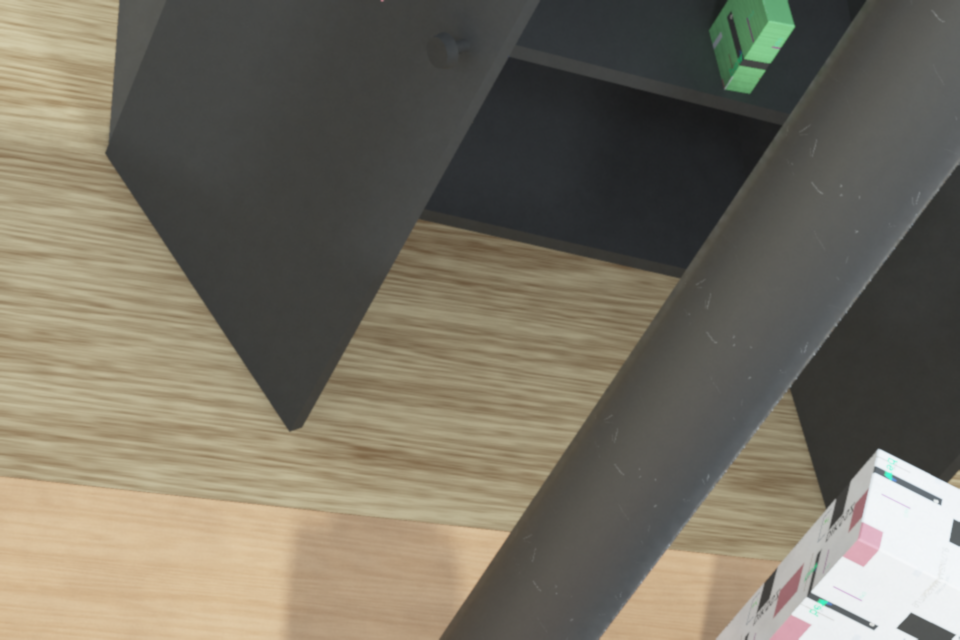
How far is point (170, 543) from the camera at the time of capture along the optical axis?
4.479 feet

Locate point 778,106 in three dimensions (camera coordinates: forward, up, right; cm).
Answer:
(234.0, 19.7, 27.5)

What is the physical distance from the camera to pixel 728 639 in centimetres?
142.1

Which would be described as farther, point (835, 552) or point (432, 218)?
point (432, 218)

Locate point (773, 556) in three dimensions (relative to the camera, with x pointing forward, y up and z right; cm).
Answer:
(234.2, -21.8, 27.1)

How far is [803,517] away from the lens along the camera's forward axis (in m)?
2.386

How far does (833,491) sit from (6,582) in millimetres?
1221

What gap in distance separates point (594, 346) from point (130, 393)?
1.558ft

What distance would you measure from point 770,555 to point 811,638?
102.1 centimetres

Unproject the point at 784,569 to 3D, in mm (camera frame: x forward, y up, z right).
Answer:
(1376, -135, 165)

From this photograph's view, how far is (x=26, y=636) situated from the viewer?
129.8cm

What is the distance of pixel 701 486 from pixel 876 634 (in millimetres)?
360

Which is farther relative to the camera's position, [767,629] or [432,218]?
[432,218]

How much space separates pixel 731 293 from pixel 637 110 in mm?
1730

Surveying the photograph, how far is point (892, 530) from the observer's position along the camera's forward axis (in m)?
1.277

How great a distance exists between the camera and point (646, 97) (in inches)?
104.03

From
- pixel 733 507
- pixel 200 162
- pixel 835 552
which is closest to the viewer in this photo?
pixel 835 552

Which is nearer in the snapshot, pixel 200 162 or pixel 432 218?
pixel 200 162

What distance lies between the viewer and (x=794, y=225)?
2.875 feet

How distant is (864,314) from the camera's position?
2.365m

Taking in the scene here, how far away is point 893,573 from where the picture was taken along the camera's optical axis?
127.5cm

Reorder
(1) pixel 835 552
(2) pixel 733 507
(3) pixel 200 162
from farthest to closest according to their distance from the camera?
(2) pixel 733 507
(3) pixel 200 162
(1) pixel 835 552
